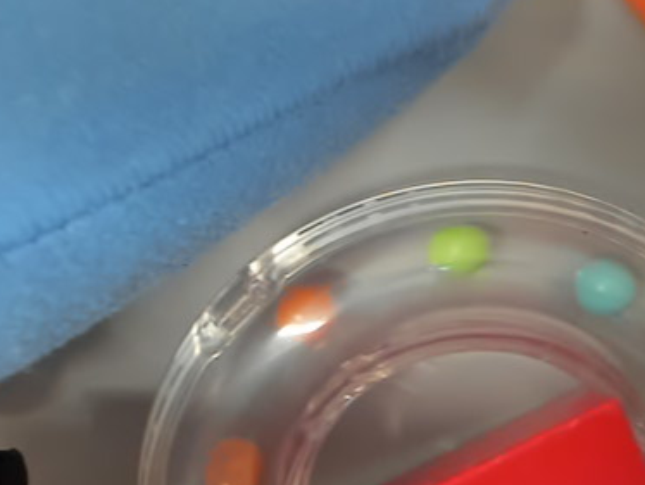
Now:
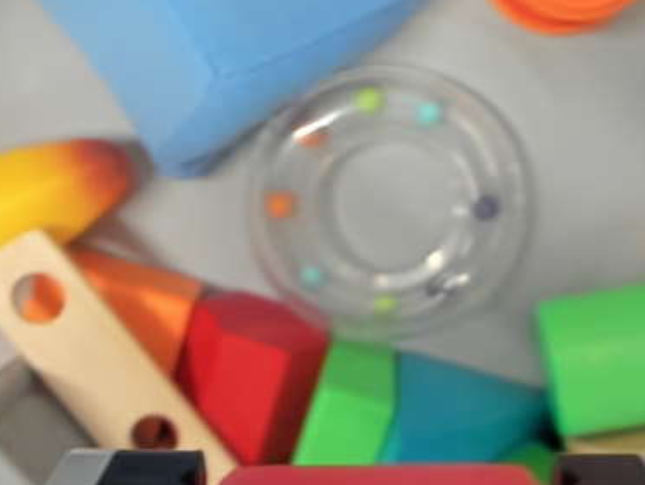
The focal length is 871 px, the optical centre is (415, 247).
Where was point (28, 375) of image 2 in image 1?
out of view
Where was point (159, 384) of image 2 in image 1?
out of view
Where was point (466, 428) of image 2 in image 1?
out of view
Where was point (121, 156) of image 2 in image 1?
out of view
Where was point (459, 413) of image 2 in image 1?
out of view
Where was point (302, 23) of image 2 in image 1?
[146, 105]
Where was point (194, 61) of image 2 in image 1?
out of view
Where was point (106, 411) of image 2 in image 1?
out of view
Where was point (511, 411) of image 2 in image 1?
out of view
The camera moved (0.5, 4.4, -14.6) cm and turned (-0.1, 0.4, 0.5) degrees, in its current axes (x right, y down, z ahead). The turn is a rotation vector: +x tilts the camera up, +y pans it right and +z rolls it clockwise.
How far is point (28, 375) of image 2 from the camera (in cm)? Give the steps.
Match in image 1: out of view, so can't triangulate
Depth ≈ 23.7 cm
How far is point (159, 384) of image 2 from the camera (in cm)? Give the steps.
Match in image 1: out of view, so can't triangulate
Depth ≈ 24.1 cm
